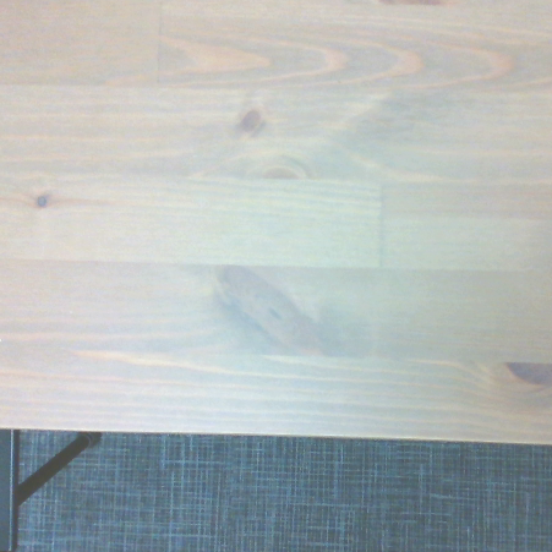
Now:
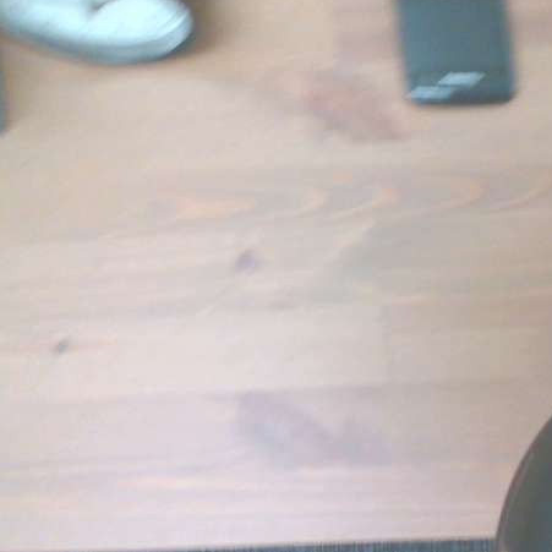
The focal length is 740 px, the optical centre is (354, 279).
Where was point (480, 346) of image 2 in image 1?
[483, 231]
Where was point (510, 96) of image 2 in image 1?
out of view
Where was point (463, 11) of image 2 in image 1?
out of view
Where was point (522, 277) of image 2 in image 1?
[533, 163]
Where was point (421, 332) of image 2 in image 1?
[424, 211]
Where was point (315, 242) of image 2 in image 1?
[322, 110]
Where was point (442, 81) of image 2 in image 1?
out of view
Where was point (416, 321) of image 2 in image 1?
[420, 200]
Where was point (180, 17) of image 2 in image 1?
out of view
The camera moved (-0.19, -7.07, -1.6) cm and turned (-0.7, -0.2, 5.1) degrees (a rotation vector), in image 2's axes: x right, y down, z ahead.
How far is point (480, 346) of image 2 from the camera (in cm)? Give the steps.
Match in image 1: (483, 231)
Lens distortion: small
With the camera's turn undone = (483, 231) rotated by (0.7, 0.2, -5.1) degrees = (481, 210)
Parallax in y = 210 - 346 = -136 px
Pixels from centre = 210 - 279 = -69 px
Depth = (focal length · move down - pixels from centre · move ahead) / parallax = (740 · (-7.07) - (-69) · (-1.6)) / (-136) = (-5231.8 - 110.4) / (-136) = -5342.2 / (-136) = 39.3 cm
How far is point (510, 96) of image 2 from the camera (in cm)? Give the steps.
Match in image 1: out of view, so can't triangulate
Depth by eye ≈ 39.7 cm
